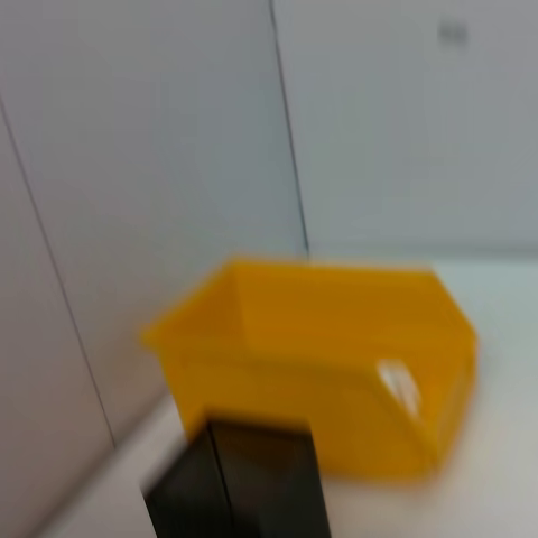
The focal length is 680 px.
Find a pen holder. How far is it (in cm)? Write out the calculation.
Pixel: (241, 479)
Edges: (157, 479), (319, 479)
Span in pixels = 319 − 157 = 162 px
Real span ≈ 9.5 cm
Distance = focal length × real span / span in pixels = 680 × 9.5 / 162 = 39.9 cm
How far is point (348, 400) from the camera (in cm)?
44.3
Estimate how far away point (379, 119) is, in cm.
79.3
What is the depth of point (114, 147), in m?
0.55
